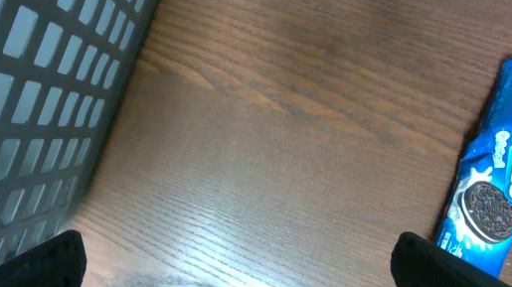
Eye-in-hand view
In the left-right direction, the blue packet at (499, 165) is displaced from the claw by 8.5 inches right.
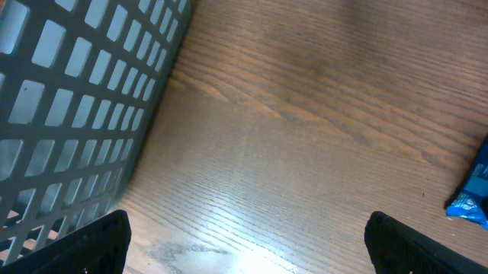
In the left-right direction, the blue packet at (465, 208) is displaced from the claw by 9.4 inches right.
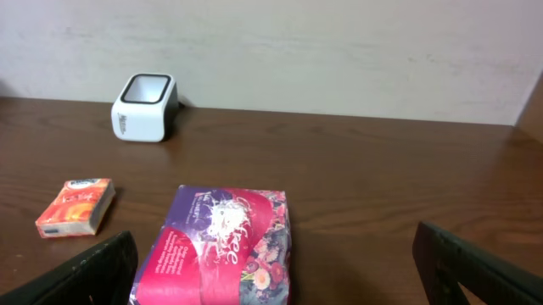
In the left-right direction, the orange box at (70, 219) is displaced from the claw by 8.0 inches left.
